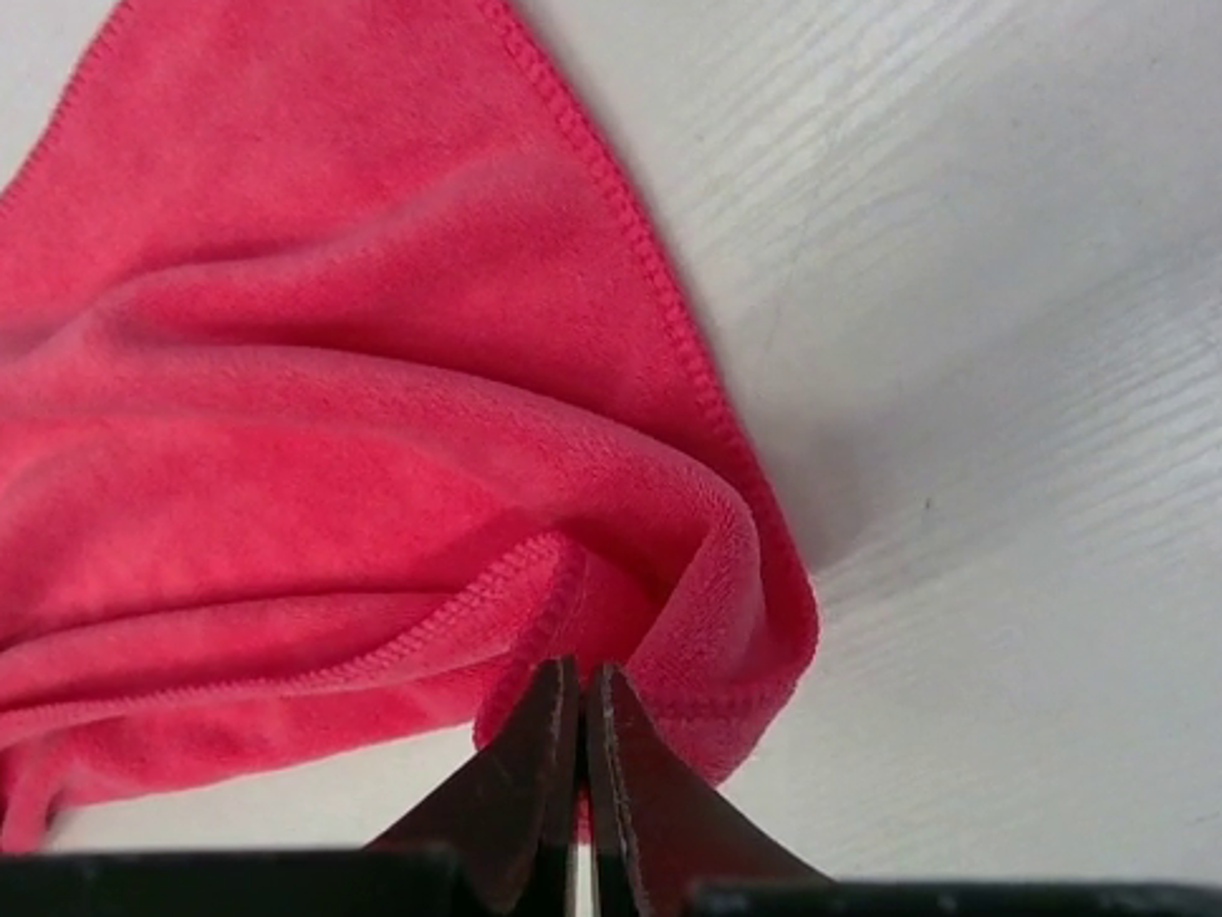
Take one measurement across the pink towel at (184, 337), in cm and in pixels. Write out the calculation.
Actual size: about 19.7 cm
Endpoints: (111, 15), (282, 764)
Size in pixels = sqrt((282 - 111)^2 + (764 - 15)^2) = 768 px
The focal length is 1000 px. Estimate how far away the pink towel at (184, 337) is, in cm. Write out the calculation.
Distance = focal length * actual size / size in pixels = 1000 * 19.7 / 768 = 25.7 cm
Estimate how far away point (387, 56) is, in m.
0.20
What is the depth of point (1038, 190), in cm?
17.5
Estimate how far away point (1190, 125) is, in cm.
16.4
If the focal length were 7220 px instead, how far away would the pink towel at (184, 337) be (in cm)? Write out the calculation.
Distance = focal length * actual size / size in pixels = 7220 * 19.7 / 768 = 185.2 cm
